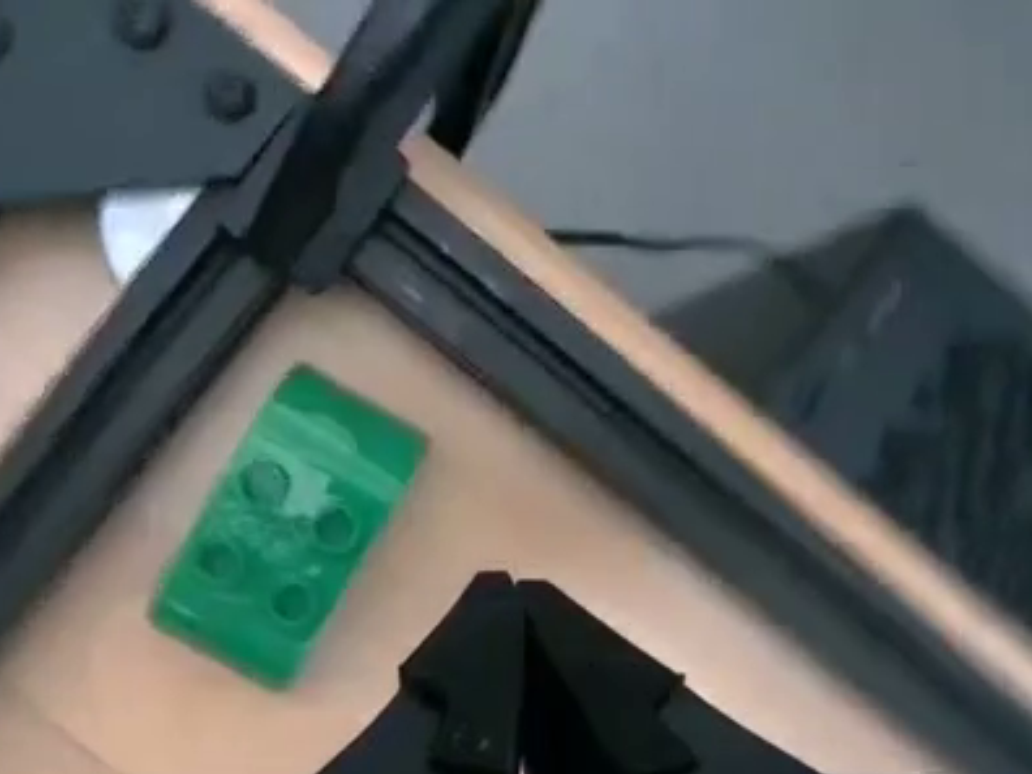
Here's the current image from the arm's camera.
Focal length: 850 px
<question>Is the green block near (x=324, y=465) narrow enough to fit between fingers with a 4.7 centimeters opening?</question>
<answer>Yes</answer>
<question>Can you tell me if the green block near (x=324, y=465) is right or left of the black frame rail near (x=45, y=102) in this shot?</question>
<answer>Right</answer>
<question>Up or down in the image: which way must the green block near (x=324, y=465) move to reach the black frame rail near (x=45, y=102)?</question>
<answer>Up</answer>
